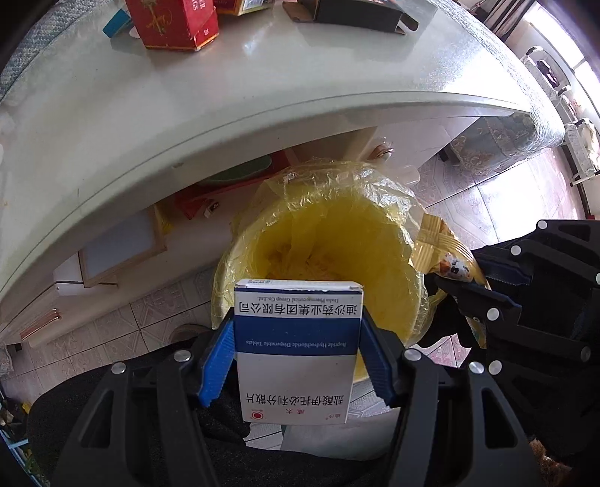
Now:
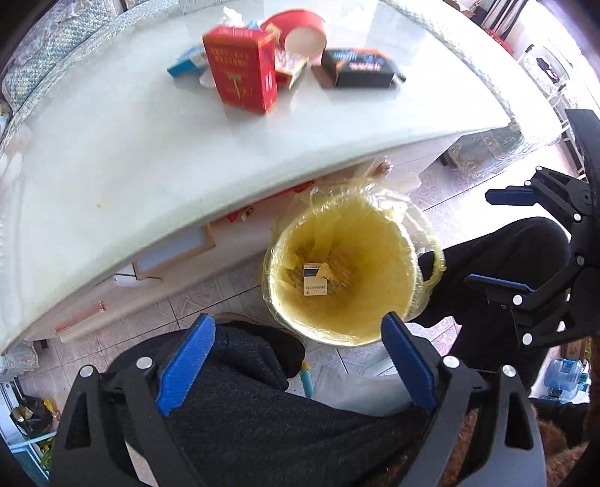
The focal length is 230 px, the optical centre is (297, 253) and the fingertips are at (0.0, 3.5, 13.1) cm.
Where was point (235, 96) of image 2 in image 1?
[156, 30]
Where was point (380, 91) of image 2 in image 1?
[379, 35]
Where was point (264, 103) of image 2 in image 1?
[191, 30]
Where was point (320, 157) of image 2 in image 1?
[284, 106]
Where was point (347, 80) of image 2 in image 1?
[331, 11]
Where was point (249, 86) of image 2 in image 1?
[168, 10]
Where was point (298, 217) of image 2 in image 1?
[268, 212]
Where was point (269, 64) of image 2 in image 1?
out of view
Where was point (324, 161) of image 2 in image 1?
[289, 113]
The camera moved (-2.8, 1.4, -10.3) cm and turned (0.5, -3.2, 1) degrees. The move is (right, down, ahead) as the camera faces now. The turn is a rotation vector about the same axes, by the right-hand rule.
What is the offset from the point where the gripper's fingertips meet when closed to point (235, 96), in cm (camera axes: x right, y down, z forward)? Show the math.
Match in image 1: (156, 30)
Lens distortion: too large to triangulate
Estimated depth ≈ 18.5 cm
Right of the camera ≈ -6.1 cm
Down from the camera ≈ -15.7 cm
From the fingertips = (right, down, depth) - fingertips = (-6.1, -15.7, 18.5) - (0.0, 3.5, 13.1) = (-6.1, -19.2, 5.4) cm
Is that point where the fingertips would close? no
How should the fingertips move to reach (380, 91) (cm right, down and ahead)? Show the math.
Match in image 1: (379, 35)
Lens distortion: too large to triangulate
Estimated depth ≈ 21.7 cm
Right of the camera ≈ 10.2 cm
Down from the camera ≈ -19.8 cm
From the fingertips = (right, down, depth) - fingertips = (10.2, -19.8, 21.7) - (0.0, 3.5, 13.1) = (10.2, -23.3, 8.6) cm
Is that point where the fingertips would close? no
